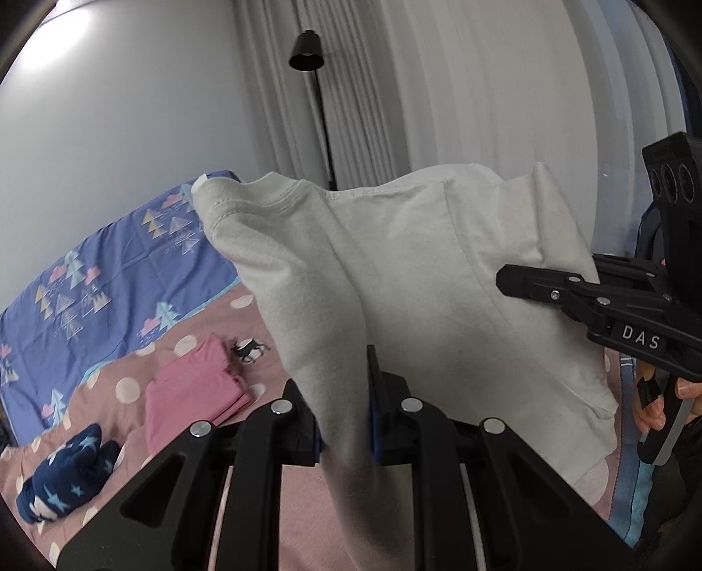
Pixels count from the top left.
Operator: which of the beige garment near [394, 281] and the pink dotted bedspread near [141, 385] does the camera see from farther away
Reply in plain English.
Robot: The pink dotted bedspread is the more distant one.
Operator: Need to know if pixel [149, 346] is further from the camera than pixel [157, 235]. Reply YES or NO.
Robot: NO.
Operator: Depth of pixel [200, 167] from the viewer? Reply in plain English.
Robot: It's roughly 43.9 inches from the lens.
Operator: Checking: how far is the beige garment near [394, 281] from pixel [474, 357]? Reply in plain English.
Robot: I get 2.5 inches.
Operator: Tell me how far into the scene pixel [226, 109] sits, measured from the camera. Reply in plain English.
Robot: Looks like 45.3 inches.
